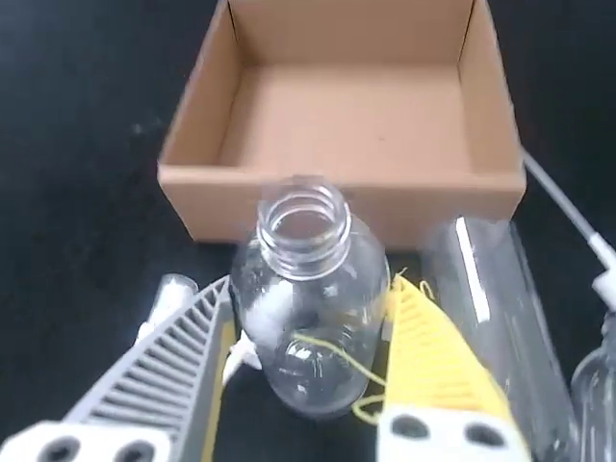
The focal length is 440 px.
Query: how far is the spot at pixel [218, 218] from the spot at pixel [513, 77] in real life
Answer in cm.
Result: 22.6 cm
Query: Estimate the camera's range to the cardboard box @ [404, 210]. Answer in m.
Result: 0.194 m
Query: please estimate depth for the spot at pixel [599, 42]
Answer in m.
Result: 0.312 m
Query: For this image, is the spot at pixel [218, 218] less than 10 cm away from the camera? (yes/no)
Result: no
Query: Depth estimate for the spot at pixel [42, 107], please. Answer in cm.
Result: 33.8 cm
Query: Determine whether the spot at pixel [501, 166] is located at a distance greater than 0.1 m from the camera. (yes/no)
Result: yes
